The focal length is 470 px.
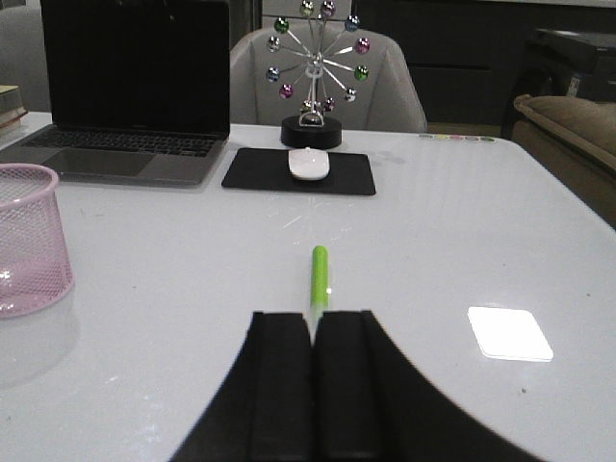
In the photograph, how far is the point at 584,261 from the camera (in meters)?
0.505

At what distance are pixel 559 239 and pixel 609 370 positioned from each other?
0.704ft

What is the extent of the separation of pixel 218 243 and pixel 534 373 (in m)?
0.315

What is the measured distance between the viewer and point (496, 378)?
1.144 feet

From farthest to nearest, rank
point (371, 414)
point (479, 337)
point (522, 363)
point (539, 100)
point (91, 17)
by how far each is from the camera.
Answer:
point (539, 100)
point (91, 17)
point (479, 337)
point (522, 363)
point (371, 414)

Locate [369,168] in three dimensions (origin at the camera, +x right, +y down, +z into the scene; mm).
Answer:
(97, -77, 716)

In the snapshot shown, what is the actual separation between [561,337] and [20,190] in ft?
1.563

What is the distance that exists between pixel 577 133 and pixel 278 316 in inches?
56.59

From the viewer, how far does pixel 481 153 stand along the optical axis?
81.0 centimetres

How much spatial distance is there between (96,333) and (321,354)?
323 mm

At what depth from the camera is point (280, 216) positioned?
1.857 ft

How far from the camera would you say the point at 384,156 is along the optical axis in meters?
0.772

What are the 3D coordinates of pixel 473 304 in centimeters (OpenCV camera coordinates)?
(15.1, 7.6, 42.8)

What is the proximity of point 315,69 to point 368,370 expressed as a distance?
2.314 feet

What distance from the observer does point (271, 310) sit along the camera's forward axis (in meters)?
0.407

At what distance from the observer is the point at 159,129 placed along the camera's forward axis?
805mm

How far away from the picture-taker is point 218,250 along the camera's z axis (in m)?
0.490

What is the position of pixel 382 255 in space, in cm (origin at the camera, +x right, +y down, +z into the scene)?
(8.1, 3.7, 49.6)

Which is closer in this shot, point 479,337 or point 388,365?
point 388,365

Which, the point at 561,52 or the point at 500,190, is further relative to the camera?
the point at 561,52

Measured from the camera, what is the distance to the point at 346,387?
0.092 meters

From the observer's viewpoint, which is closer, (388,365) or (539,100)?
(388,365)

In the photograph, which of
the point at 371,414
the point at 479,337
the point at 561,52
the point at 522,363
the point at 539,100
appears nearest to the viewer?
the point at 371,414
